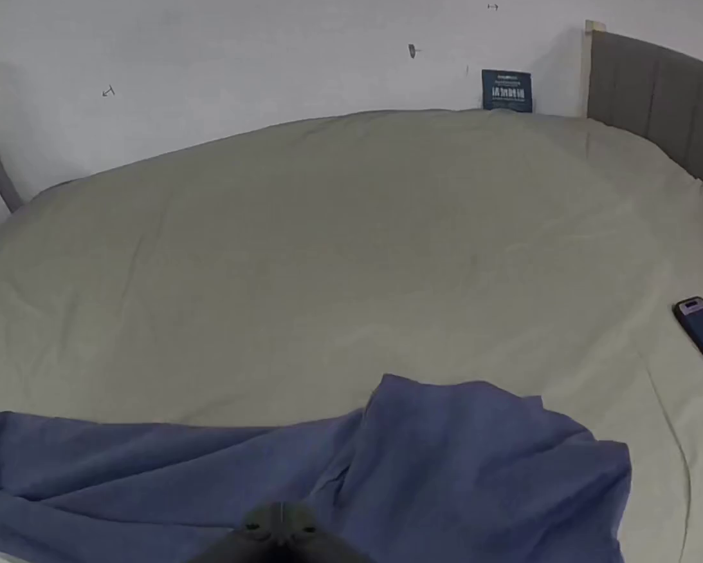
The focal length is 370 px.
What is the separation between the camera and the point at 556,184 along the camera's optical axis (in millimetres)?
571

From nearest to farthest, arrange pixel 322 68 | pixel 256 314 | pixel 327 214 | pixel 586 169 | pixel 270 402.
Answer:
pixel 270 402, pixel 256 314, pixel 327 214, pixel 586 169, pixel 322 68

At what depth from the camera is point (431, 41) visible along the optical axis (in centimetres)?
98.5

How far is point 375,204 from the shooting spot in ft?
1.780

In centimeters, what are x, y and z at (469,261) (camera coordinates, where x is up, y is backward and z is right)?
(2.6, -41.9, 13.8)

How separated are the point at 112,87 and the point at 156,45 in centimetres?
21.4

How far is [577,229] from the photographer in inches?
18.27

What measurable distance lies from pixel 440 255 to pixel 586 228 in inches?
9.54

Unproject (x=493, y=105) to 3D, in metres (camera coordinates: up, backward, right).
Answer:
(0.592, -1.105, 0.483)

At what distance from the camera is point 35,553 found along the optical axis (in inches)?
5.84

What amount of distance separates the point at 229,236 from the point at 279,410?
30.7 cm

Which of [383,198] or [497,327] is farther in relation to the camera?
[383,198]

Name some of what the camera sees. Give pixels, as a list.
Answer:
- shirt [436,473]

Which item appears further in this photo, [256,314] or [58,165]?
[58,165]

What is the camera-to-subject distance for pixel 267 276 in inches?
16.68

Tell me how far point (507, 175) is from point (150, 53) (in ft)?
3.544

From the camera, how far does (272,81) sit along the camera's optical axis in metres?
1.026

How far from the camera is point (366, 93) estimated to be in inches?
42.22
